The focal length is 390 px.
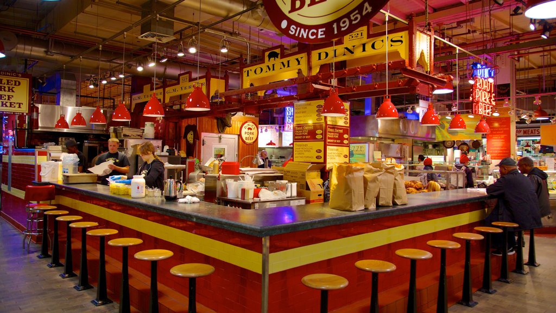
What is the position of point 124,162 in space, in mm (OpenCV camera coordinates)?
(-2919, 108, 7312)

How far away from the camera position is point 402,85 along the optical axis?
5.70m

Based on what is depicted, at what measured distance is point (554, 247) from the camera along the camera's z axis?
24.8 feet

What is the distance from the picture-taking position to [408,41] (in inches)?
205

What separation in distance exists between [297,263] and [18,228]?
788 centimetres

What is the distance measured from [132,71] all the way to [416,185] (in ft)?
27.0

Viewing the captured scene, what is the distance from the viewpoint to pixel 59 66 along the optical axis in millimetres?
11422

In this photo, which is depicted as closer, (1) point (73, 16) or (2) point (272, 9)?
(2) point (272, 9)

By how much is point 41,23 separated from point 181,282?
31.4 feet

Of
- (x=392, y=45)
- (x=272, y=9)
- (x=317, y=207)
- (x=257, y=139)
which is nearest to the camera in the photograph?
(x=272, y=9)

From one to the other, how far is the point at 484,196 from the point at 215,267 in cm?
435

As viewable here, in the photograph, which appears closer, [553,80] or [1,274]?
[1,274]

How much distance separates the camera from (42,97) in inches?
631

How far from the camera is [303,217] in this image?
3373mm

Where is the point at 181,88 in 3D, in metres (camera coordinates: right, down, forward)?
(-2.60, -1.82, 10.40)

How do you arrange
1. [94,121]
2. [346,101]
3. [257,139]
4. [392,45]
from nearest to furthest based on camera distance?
[392,45] → [346,101] → [94,121] → [257,139]

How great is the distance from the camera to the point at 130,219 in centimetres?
472

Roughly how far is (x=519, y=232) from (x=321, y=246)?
165 inches

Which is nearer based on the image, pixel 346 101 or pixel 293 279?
pixel 293 279

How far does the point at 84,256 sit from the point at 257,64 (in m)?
4.46

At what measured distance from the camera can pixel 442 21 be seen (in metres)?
8.54

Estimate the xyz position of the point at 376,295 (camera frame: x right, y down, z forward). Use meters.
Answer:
(0.79, 1.12, 3.10)

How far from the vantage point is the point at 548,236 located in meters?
8.60
